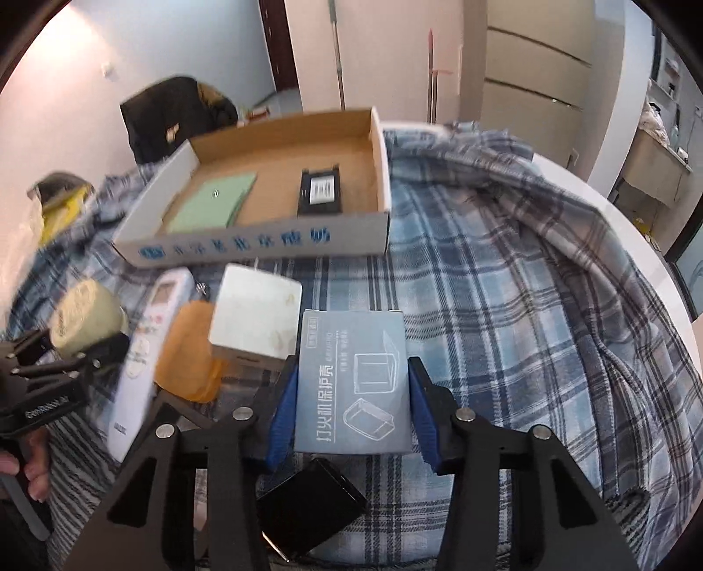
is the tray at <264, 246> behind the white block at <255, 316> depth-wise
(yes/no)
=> Yes.
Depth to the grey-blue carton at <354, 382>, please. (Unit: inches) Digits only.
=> 4.1
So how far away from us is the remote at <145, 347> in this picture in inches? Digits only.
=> 5.3
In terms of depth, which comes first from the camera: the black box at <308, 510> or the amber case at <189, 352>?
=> black box
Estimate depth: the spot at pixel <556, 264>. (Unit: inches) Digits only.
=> 6.4
